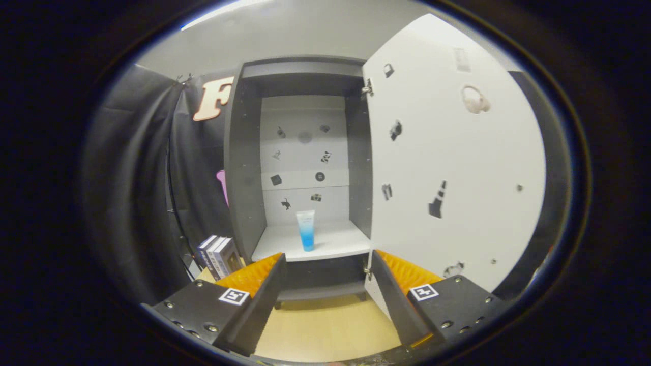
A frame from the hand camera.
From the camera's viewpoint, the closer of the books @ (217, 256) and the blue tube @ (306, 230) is the blue tube.
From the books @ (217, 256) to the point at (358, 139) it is 0.706 m.
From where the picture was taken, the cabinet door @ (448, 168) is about 0.181 m away.
